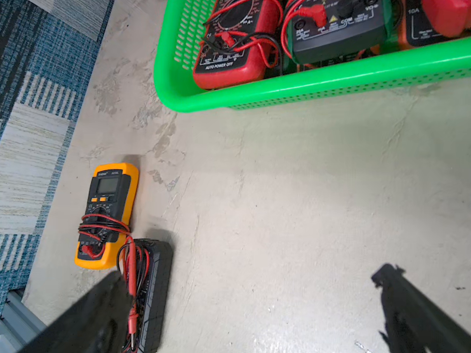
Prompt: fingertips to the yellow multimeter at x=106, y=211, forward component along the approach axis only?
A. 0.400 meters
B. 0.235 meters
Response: B

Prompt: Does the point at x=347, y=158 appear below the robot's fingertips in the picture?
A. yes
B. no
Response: B

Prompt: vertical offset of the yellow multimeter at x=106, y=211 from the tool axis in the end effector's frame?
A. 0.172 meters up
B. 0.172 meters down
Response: B

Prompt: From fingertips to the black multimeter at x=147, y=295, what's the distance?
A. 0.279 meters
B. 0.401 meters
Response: A

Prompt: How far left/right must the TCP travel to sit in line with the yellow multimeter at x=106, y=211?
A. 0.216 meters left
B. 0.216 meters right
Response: A

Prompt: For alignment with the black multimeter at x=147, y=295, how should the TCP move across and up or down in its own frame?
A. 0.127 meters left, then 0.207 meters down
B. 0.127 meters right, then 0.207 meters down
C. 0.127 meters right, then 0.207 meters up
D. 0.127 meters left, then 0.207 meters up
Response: A

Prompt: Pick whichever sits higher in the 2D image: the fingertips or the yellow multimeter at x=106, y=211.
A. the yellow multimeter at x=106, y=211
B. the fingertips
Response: A

